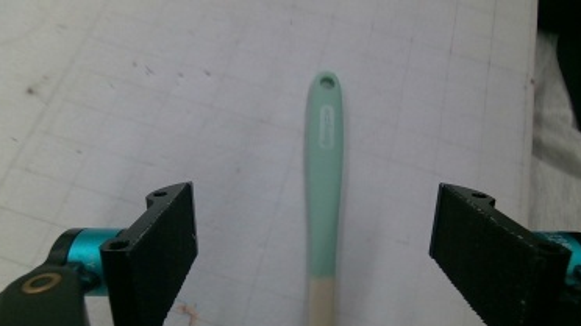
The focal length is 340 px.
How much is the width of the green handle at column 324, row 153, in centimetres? 1.7 cm
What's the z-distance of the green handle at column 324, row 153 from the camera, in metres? 0.168 m
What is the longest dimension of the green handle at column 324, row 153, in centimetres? 10.5 cm
